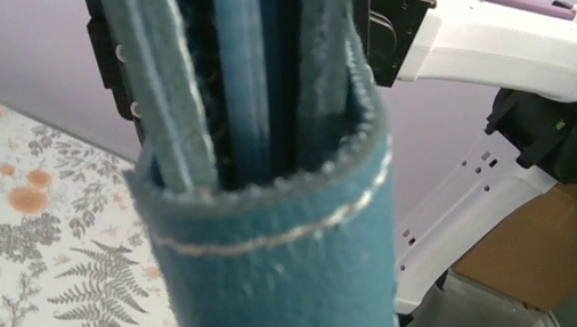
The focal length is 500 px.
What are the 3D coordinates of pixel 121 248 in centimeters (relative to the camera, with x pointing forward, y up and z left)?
(58.5, -10.0, 19.8)

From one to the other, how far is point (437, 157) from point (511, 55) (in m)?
0.490

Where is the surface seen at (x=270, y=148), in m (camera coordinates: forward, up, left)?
(0.062, 0.002, 0.002)

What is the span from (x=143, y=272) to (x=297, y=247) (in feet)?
1.832

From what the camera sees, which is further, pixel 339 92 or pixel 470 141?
pixel 470 141

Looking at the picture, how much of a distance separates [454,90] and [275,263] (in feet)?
2.443

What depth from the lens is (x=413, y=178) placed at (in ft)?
2.721

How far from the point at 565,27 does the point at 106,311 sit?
1.588 feet

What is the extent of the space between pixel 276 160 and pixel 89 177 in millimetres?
641

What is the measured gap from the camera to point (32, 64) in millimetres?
711

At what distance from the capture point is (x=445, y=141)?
2.599ft

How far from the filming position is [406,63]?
0.985 feet

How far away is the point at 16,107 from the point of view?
2.361 ft

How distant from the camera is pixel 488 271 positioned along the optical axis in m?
0.919

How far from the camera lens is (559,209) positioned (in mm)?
849

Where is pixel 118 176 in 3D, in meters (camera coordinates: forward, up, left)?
(0.680, -0.017, 0.237)

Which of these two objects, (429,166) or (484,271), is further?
(484,271)

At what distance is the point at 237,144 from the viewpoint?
0.060m

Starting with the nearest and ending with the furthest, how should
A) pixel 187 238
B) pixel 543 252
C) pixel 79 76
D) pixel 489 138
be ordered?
pixel 187 238 < pixel 489 138 < pixel 79 76 < pixel 543 252

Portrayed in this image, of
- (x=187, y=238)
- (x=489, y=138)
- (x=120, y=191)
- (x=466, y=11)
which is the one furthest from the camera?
(x=120, y=191)

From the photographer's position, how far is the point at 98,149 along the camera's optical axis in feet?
2.304

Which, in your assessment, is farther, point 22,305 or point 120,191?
point 120,191

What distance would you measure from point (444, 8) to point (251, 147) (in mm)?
272
